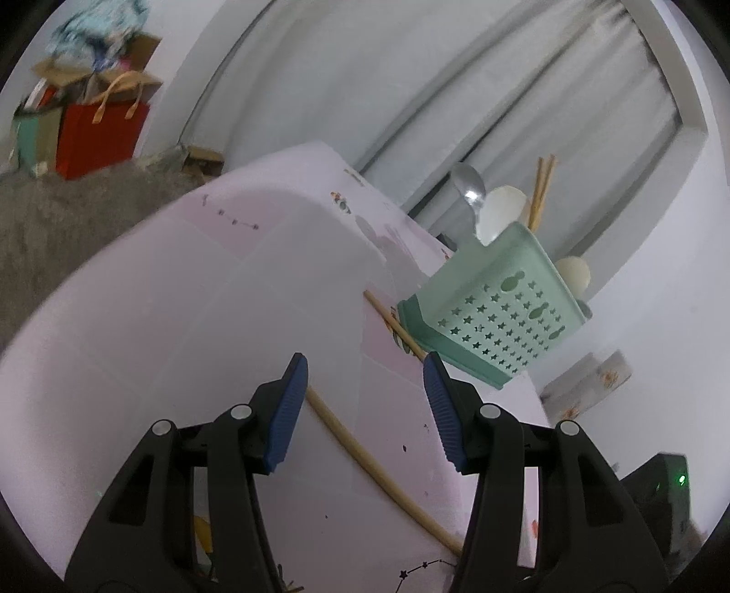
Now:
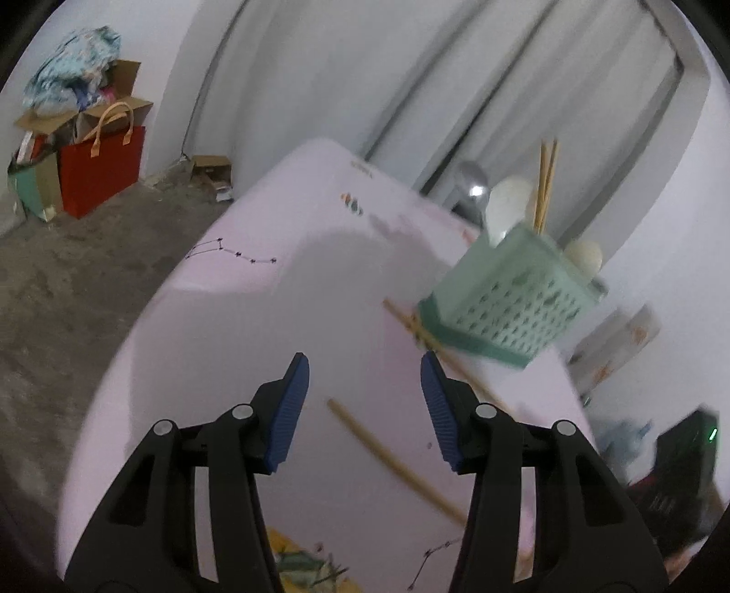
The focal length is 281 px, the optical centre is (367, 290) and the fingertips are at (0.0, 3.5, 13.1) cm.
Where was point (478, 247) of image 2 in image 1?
[468, 248]
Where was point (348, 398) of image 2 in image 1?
[328, 394]
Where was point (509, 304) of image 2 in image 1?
[495, 311]
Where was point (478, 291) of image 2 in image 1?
[465, 291]
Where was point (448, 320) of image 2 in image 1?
[430, 321]
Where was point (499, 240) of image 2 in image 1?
[490, 240]
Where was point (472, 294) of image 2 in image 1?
[459, 293]
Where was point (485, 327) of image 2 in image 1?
[468, 333]
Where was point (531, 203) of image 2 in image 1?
[524, 213]
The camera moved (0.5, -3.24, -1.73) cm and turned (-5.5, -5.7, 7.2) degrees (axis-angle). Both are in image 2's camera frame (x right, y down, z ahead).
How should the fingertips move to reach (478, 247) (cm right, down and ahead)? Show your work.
Match in image 1: (468, 248)
Lens distortion: small
With the camera's turn undone = (468, 248) rotated by (5.5, 5.7, -7.2) degrees = (495, 203)
Parallax in y = 203 - 247 = -44 px
Pixels from centre = 203 - 290 = -87 px
Depth = (focal length * move down - pixels from centre * move ahead) / parallax = (281 * (-3.24) - (-87) * (-1.73)) / (-44) = (-910.44 - 150.51) / (-44) = -1060.95 / (-44) = 24.1 cm
Right of the camera ~ 10.2 cm
Down from the camera ~ -3.9 cm
Offset = (right, down, depth) - fingertips = (10.2, -3.9, 24.1) - (0.0, 3.5, 13.1) = (10.2, -7.4, 11.0) cm
If I closed now, would that point be between the fingertips? no
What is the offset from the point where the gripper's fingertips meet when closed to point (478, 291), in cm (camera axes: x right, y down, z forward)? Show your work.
Match in image 1: (465, 291)
Lens distortion: small
With the camera's turn undone = (465, 291) rotated by (5.5, 5.7, -7.2) degrees = (496, 249)
Parallax in y = 249 - 291 = -42 px
Pixels from centre = 249 - 290 = -41 px
Depth = (focal length * move down - pixels from centre * move ahead) / parallax = (281 * (-3.24) - (-41) * (-1.73)) / (-42) = (-910.44 - 70.93) / (-42) = -981.37 / (-42) = 23.4 cm
Right of the camera ~ 9.9 cm
Down from the camera ~ 0.1 cm
Offset = (right, down, depth) - fingertips = (9.9, 0.1, 23.4) - (0.0, 3.5, 13.1) = (9.9, -3.4, 10.3) cm
If I closed now, would that point be between the fingertips? no
